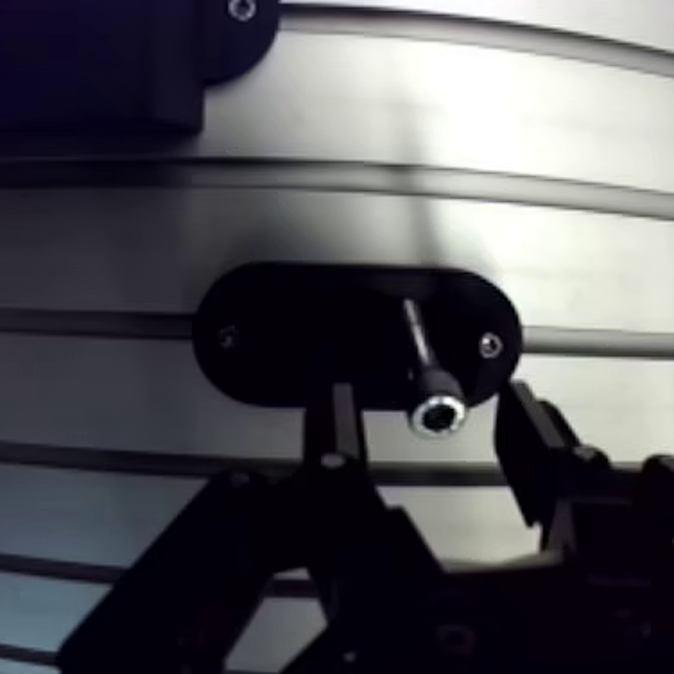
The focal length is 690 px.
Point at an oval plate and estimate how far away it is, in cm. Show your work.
Pixel: (280, 332)
Edges: (194, 332), (520, 341)
Apparent size = sqrt((520 - 194)^2 + (341 - 332)^2) = 326 px
Real size: about 10.3 cm
Depth = focal length * real size / apparent size = 690 * 10.3 / 326 = 21.8 cm
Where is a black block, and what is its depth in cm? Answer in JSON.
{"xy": [36, 74], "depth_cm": 13.3}
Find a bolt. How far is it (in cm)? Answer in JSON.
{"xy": [425, 373], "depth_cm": 17.8}
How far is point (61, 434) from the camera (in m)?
0.23
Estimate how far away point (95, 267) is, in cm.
21.6
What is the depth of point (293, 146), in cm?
20.5
